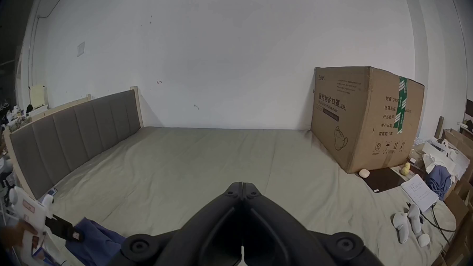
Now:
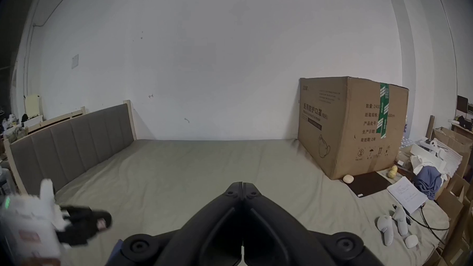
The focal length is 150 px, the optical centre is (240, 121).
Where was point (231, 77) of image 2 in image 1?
[244, 63]
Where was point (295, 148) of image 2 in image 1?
[309, 139]
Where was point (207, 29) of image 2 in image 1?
[220, 13]
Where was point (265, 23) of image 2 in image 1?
[281, 9]
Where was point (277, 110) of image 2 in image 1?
[291, 99]
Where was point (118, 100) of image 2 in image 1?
[125, 86]
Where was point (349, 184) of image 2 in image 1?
[365, 179]
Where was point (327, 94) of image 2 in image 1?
[346, 84]
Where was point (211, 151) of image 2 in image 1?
[222, 139]
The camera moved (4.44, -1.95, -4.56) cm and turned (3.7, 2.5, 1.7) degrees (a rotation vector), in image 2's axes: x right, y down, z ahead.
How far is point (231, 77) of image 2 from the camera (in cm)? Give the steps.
Same point in image 1: (244, 63)
Lens distortion: small
With the camera's turn undone = (244, 63) rotated by (-3.7, -2.5, -1.7) degrees = (236, 74)
Shift in x = 236 - 231 = 5 px, too small to triangulate
Estimated depth ≈ 112.0 cm
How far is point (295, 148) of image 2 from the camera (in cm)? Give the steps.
Same point in image 1: (309, 139)
Lens distortion: too large to triangulate
Estimated depth ≈ 101.6 cm
